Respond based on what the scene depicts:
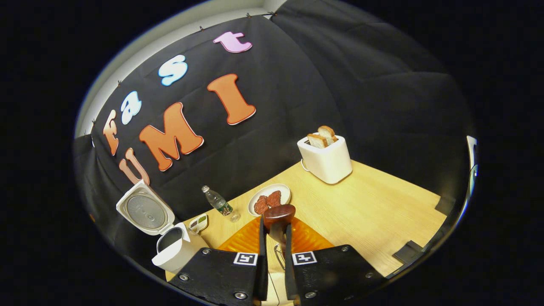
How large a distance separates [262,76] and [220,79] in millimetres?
235

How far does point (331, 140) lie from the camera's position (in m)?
0.437

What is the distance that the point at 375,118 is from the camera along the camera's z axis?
0.545 meters

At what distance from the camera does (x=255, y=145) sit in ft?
2.471

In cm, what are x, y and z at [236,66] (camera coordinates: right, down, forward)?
(-20.3, -57.5, 58.5)

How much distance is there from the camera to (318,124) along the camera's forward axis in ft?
2.624

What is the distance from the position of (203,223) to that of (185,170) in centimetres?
36.7

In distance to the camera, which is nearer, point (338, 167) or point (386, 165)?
point (338, 167)

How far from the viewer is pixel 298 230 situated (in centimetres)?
9.8

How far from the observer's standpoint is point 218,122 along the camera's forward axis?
66.8cm

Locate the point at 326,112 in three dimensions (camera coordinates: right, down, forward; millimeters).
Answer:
(350, -321, 786)

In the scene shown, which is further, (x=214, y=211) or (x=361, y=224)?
(x=214, y=211)

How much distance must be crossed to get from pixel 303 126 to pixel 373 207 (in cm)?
62.8

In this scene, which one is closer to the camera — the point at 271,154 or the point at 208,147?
the point at 208,147

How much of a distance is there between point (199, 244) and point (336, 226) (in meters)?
0.466

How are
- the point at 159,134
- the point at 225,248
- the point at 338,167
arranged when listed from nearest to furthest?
the point at 225,248, the point at 338,167, the point at 159,134

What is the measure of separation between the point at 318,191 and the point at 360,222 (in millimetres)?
230

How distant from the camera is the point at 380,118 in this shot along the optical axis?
0.515 metres

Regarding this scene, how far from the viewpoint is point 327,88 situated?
2.398 ft

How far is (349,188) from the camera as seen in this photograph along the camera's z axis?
415 millimetres

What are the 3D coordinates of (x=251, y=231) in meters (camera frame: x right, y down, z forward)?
(-0.017, 0.072, 0.098)

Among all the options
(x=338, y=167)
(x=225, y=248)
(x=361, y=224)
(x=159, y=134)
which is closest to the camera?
(x=225, y=248)

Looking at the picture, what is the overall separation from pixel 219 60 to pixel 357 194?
0.976m
